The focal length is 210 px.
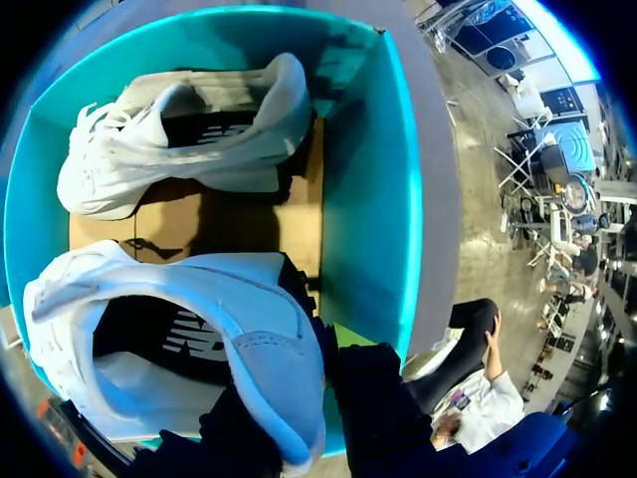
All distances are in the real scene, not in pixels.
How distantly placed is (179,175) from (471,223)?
1.824m

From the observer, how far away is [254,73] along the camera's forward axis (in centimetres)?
10.5

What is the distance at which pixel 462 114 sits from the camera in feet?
4.249

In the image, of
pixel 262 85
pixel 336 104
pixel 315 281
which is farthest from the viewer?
pixel 315 281

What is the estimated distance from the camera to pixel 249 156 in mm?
127

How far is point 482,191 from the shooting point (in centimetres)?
138.7

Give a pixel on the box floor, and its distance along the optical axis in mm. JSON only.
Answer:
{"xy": [250, 213], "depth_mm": 201}

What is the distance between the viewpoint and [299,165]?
0.689 ft

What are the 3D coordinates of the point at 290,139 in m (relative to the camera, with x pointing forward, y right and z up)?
(0.127, -0.018, 0.069)

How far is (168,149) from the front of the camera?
91mm

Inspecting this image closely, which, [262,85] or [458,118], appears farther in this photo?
[458,118]

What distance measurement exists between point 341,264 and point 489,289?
2202 millimetres

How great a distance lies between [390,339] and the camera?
101mm

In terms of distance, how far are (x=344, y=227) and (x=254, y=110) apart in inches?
5.15

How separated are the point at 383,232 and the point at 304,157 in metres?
0.140

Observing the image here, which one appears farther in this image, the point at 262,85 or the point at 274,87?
the point at 262,85

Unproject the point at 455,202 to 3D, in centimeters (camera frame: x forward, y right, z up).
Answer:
(28.0, 22.2, 6.6)

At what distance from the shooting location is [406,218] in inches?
3.67
